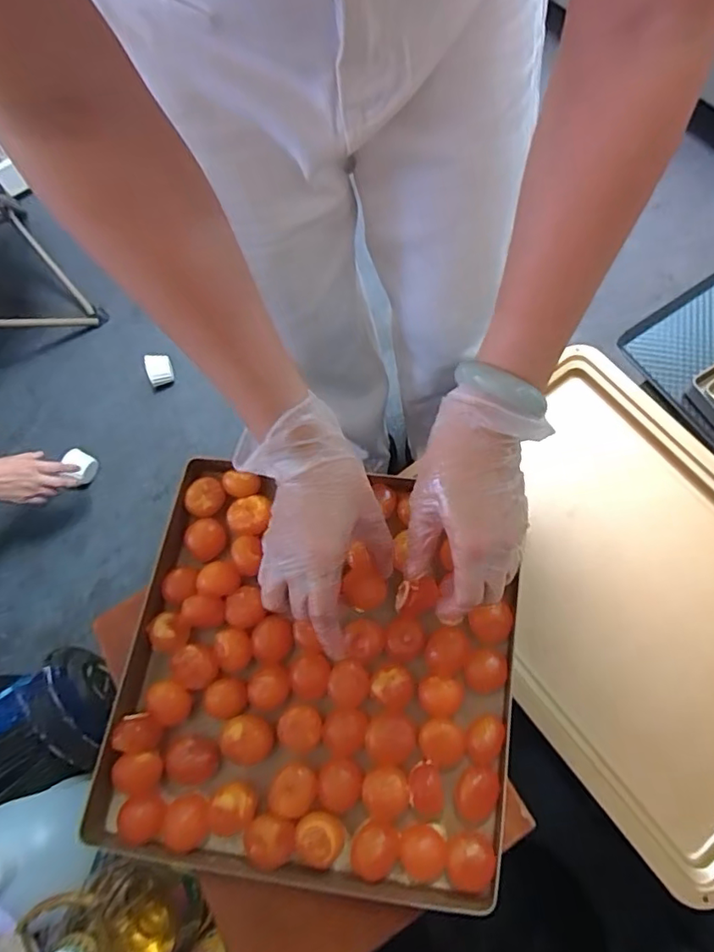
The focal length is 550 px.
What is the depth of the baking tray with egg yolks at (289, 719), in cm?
41.1
